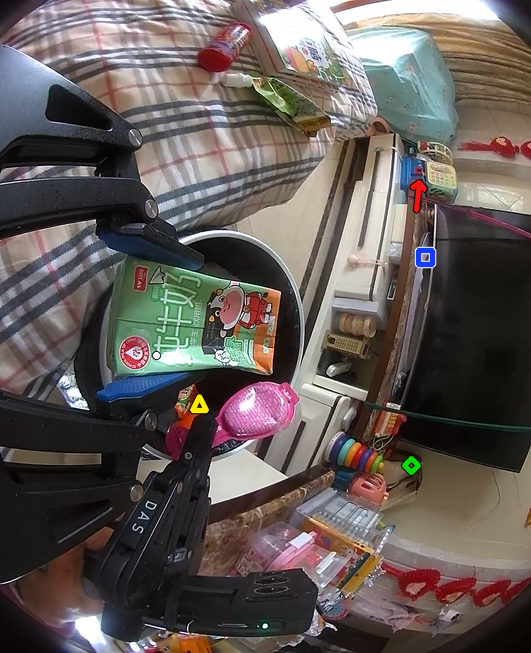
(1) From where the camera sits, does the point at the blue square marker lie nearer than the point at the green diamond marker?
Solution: no
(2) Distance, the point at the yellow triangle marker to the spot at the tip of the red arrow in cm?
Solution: approximately 142.4 centimeters
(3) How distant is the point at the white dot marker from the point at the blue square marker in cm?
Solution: approximately 130.1 centimeters
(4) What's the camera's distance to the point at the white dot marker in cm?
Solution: approximately 9.5 centimeters
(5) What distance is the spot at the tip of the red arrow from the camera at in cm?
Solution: approximately 101.1 centimeters
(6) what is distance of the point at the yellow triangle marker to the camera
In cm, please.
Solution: approximately 23.4 centimeters
